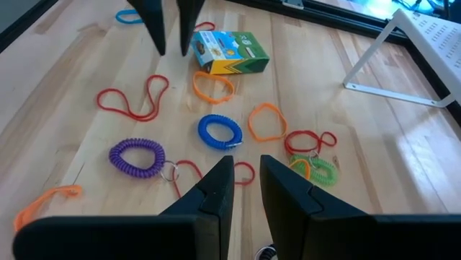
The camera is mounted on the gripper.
A horizontal scan of the image sees the purple coil at (133, 143) before the blue coil at (220, 119). At which edge, right or left, does the scan finish? right
Which vertical line of a 3x3 composition grid lies farther from the purple coil at (133, 143): right or left? right
